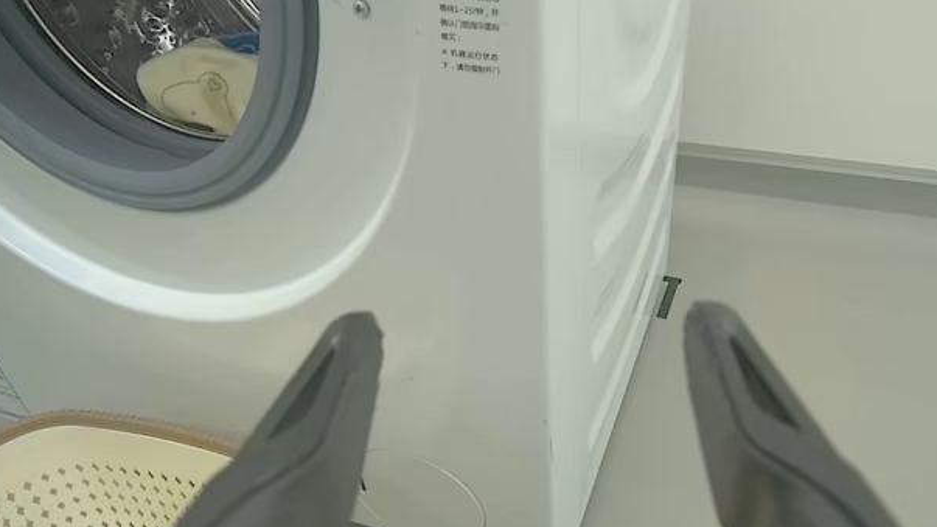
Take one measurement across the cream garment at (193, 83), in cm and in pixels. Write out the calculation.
True span ≈ 6.6 cm
Edges: (183, 122), (206, 38)
Apparent span = √((206 - 183)² + (122 - 38)²) = 87 px
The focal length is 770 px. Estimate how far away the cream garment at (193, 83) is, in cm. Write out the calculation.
Depth = focal length × true span / apparent span = 770 × 6.6 / 87 = 58.4 cm
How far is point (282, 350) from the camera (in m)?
0.510
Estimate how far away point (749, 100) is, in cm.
90.2
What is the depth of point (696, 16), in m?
0.863
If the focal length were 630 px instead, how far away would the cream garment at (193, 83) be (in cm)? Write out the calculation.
Depth = focal length × true span / apparent span = 630 × 6.6 / 87 = 47.8 cm
